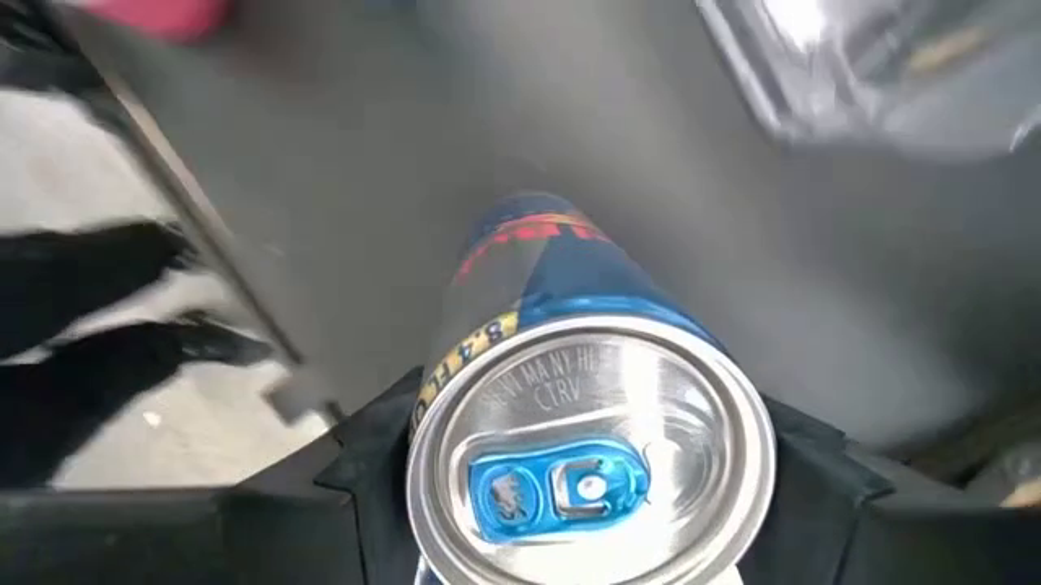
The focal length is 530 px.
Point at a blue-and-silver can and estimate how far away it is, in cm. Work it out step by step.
Position in the image: (591, 457)
Edges: (422, 389), (753, 389)
Apparent size = 753 − 422 = 331 px
Real size ≈ 4.7 cm
Depth = focal length × real size ÷ apparent size = 530 × 4.7 ÷ 331 = 7.5 cm
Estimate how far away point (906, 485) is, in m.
0.061
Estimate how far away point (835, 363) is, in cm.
25.8
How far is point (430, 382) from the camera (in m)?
0.077
